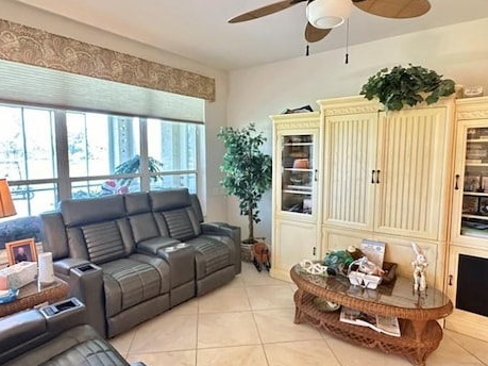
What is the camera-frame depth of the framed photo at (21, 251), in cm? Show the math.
Opposite edges: (6, 254), (36, 249)
Real size across the line of sight ≈ 22.4 cm
Size in the image = √((36 - 6)² + (254 - 249)²) = 30 px
Focal length ≈ 300 px
Depth = focal length × real size / size in the image = 300 × 22.4 / 30 = 224.0 cm
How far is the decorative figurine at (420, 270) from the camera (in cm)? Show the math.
Opposite edges: (417, 245), (420, 292)
Real size across the line of sight ≈ 37.7 cm
Size in the image = √((420 - 417)² + (292 - 245)²) = 47 px
Depth = focal length × real size / size in the image = 300 × 37.7 / 47 = 240.6 cm
